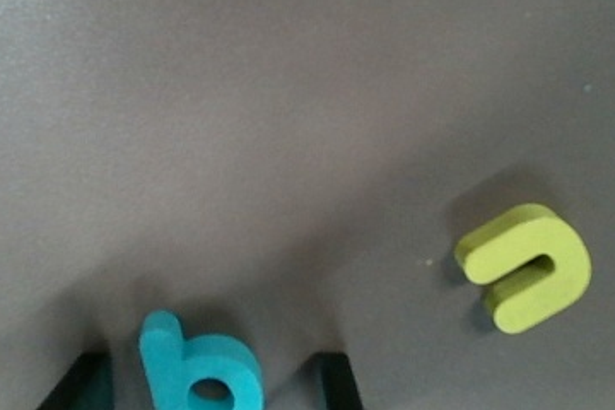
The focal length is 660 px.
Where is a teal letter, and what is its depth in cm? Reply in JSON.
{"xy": [217, 361], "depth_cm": 14.4}
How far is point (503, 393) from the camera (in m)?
0.156
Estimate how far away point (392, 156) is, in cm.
14.0
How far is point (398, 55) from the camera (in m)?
0.134
